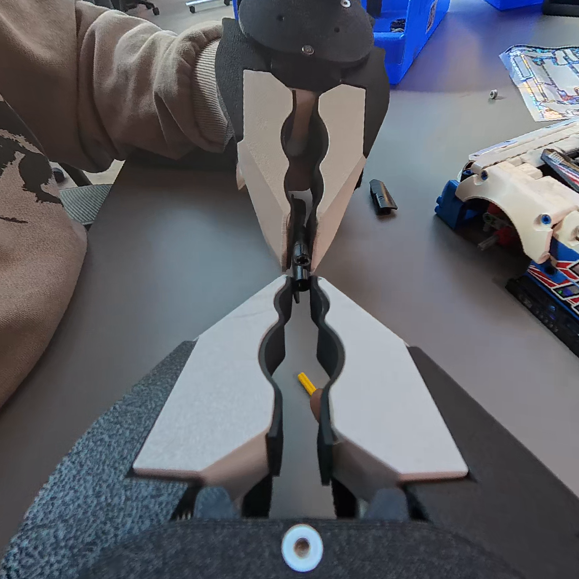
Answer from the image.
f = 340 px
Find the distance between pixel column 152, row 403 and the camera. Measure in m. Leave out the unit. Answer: 0.077
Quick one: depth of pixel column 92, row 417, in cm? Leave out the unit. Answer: 19.3
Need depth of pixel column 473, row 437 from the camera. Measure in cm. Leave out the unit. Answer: 6.6
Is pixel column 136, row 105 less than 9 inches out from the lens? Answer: no
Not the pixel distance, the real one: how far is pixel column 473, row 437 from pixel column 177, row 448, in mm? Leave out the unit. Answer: 60
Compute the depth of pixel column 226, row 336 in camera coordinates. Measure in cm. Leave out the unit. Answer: 9.8
